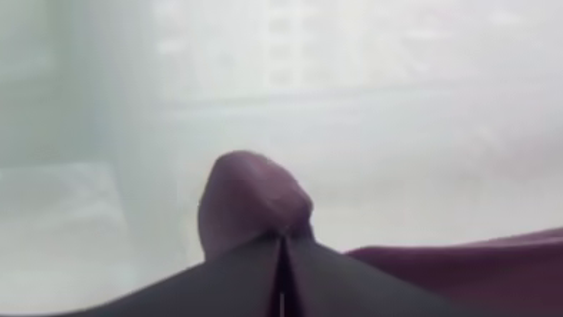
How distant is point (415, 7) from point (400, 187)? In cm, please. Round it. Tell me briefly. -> Close to 28 cm.
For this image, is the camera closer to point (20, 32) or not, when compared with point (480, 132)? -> yes
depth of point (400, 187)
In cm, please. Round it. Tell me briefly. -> Close to 73 cm.
